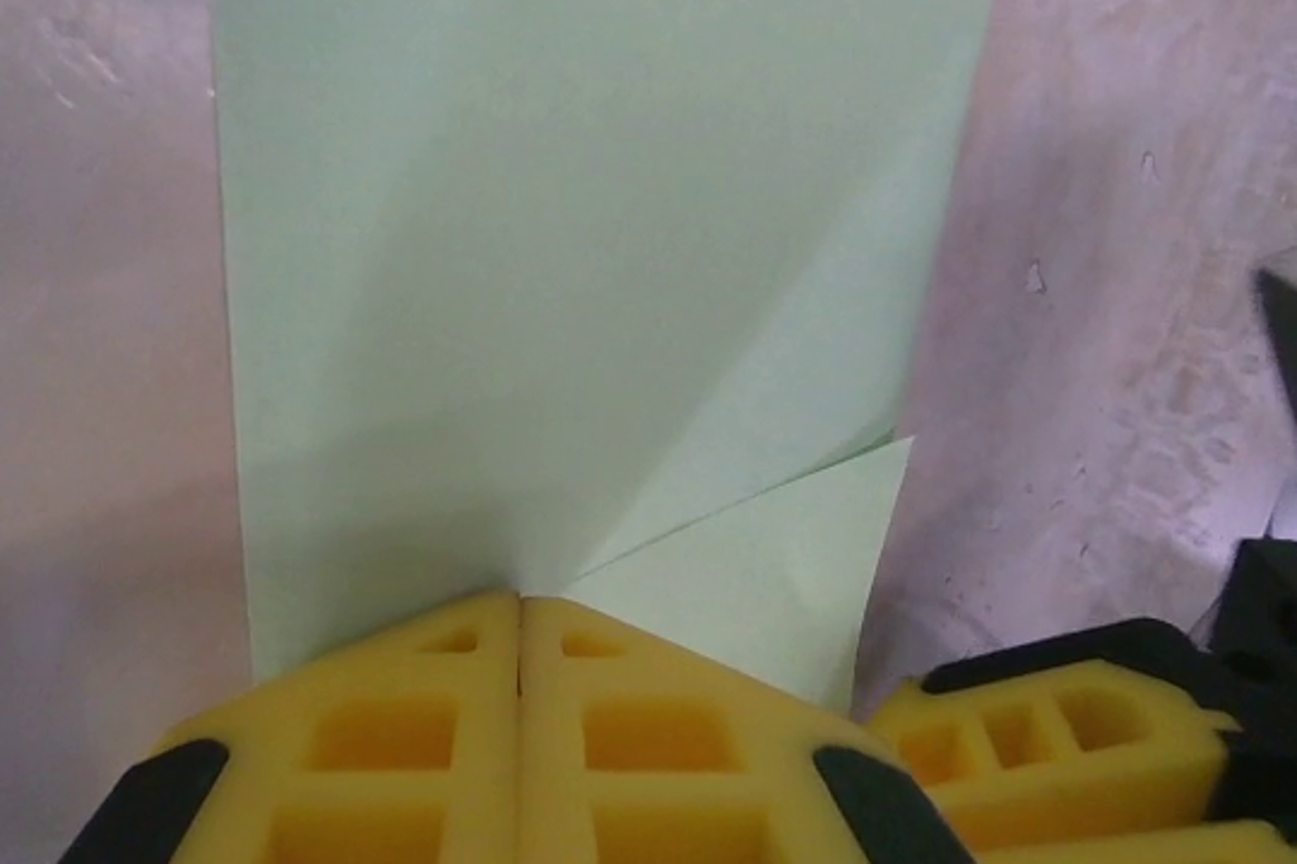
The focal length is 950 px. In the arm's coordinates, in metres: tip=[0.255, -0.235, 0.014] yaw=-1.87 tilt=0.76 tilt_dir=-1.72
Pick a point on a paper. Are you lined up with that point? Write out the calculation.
Paper: pixel (605, 3)
Where the gripper would land, going straight down: (505, 634)
Error right in the picture ≈ 0.010 m
Error up in the picture ≈ 0.061 m
Picture right, in the arm's axes = (cos(yaw), sin(yaw)) = (cos(-1.87), sin(-1.87)) = (-0.295, -0.956)
Picture up, in the arm's axes = (-sin(yaw), cos(yaw)) = (0.956, -0.295)
Move = error right × picture right + error up × picture up = 0.010 × (-0.295, -0.956) + 0.061 × (0.956, -0.295) = (0.055, -0.028) m
New position = tip + move = (0.255, -0.235) + (0.055, -0.028) = (0.310, -0.263) m
Distance to move = √(0.055² + (-0.028)²) = 0.062 m
Lined up (within 0.02 m)? 0.062 ≥ 0.02, so no
